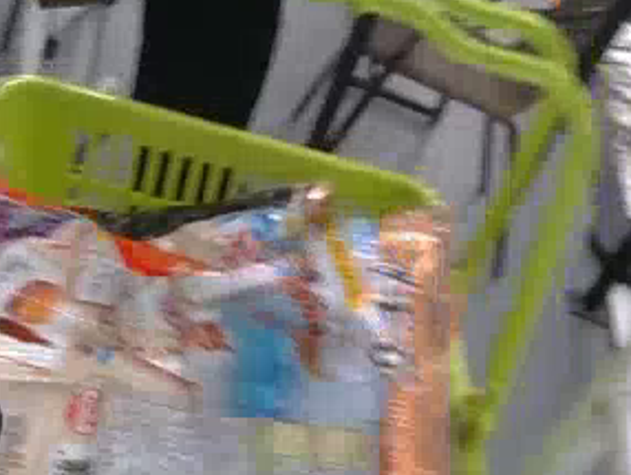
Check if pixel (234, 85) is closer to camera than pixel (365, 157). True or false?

True.

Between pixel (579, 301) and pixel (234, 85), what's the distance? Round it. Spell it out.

One hundred five centimetres.

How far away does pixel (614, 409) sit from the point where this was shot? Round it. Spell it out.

Thirty-two centimetres.

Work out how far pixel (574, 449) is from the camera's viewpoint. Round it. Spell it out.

Thirty-four centimetres.

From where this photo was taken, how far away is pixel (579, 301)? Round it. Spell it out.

Two hundred six centimetres.

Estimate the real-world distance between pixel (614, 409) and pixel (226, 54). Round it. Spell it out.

One hundred seventeen centimetres.

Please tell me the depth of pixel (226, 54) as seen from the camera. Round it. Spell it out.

One hundred forty centimetres.

